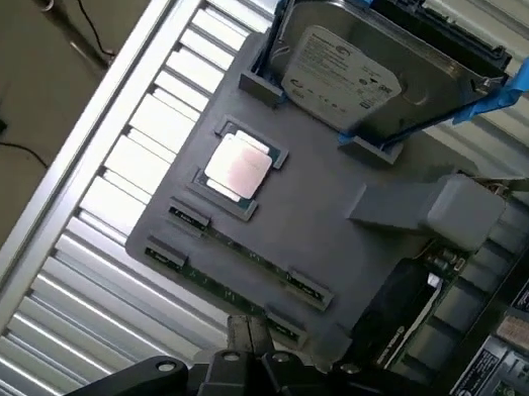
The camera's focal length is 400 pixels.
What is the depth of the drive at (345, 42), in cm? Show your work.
Real size ≈ 9.9 cm
Edges: (287, 6), (454, 110)
Size in pixels = √((454 − 287)² + (110 − 6)²) = 197 px
Depth = focal length × real size ÷ size in pixels = 400 × 9.9 ÷ 197 = 20.1 cm
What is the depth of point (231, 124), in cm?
30.8
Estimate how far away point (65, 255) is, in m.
0.336
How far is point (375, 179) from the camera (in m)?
0.318
